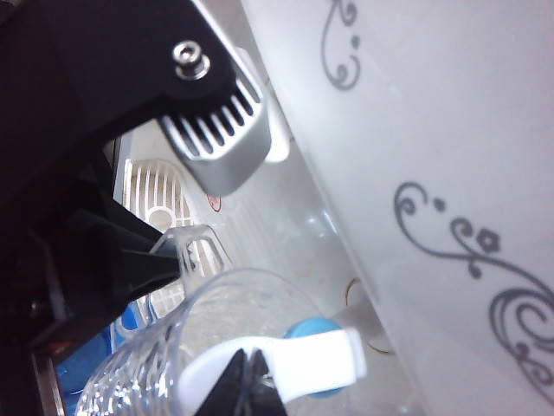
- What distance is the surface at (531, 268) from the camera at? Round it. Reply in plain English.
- Along the camera's viewing axis, the surface at (531, 268) is 0.07 meters out.
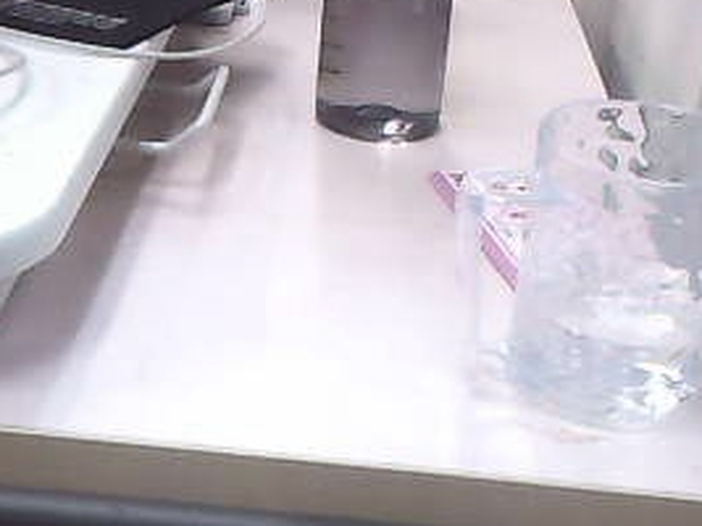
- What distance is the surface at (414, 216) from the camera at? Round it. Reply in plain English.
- Along the camera's viewing axis, the surface at (414, 216) is 0.57 meters out.
